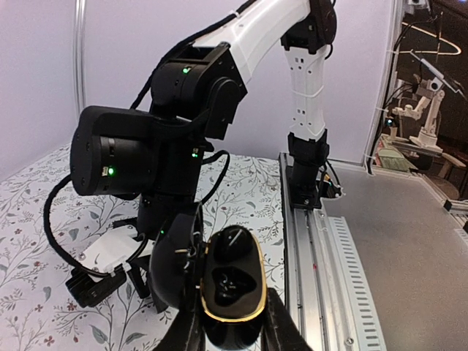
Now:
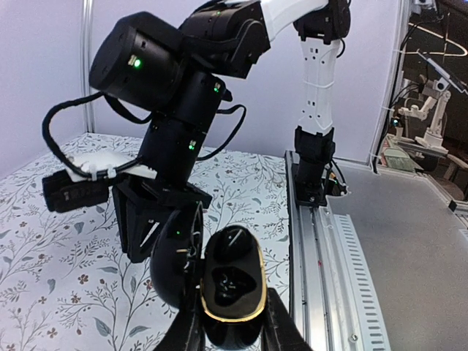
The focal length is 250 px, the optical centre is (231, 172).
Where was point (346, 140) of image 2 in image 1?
[340, 142]
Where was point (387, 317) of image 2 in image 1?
[383, 319]
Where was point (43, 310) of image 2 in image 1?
[40, 318]
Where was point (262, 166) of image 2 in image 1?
[256, 169]
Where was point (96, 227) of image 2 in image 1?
[91, 233]
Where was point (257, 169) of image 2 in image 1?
[251, 172]
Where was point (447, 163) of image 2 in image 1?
[441, 161]
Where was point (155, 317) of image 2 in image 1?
[151, 324]
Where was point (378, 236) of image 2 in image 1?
[373, 238]
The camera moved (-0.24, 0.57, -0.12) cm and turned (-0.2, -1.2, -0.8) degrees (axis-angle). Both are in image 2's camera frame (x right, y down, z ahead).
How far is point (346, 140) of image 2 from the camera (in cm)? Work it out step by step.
In image 1: (340, 142)
Lens distortion: too large to triangulate
Depth by eye ≈ 72.5 cm
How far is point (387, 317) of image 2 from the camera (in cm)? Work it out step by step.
In image 1: (383, 319)
Lens distortion: too large to triangulate
Depth by eye ≈ 25.5 cm
